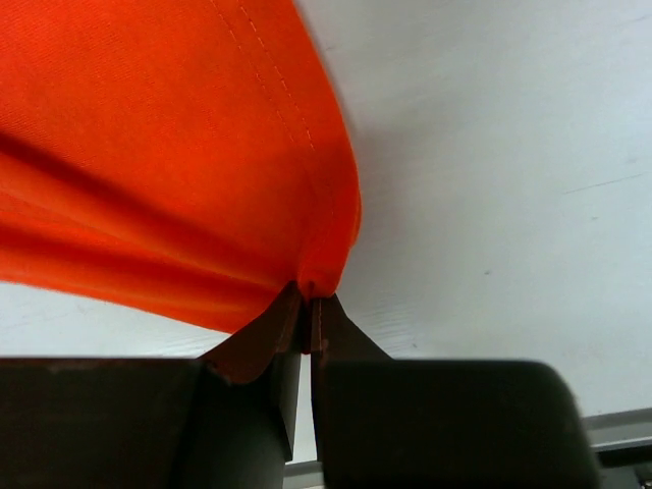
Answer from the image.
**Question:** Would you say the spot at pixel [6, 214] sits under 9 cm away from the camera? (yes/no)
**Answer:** No.

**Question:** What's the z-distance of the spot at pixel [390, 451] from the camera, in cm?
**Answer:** Depth: 3 cm.

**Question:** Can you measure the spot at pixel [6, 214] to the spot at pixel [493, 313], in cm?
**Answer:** Around 19 cm, point to point.

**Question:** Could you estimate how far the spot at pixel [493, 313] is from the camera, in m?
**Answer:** Estimated at 0.17 m.

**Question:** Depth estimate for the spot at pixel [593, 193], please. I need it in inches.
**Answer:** That's 5 in.

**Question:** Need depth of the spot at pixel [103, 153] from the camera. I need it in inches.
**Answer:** Somewhere near 5 in.

